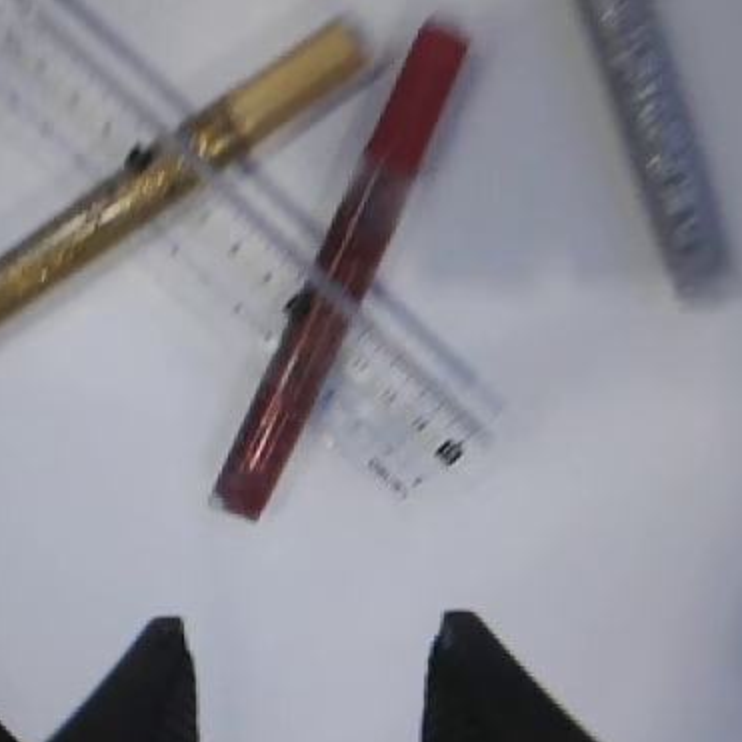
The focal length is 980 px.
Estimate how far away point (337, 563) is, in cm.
25.9
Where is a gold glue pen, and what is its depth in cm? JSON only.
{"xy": [141, 185], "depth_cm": 22.8}
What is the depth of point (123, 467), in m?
0.260
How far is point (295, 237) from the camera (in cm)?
23.8
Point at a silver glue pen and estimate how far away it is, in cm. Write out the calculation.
Pixel: (655, 135)
Endpoints: (626, 151), (695, 128)
Span in the image = sqrt((695 - 626)**2 + (151 - 128)**2) = 73 px
Actual span ~ 1.5 cm
Depth = focal length * actual span / span in the image = 980 * 1.5 / 73 = 20.1 cm
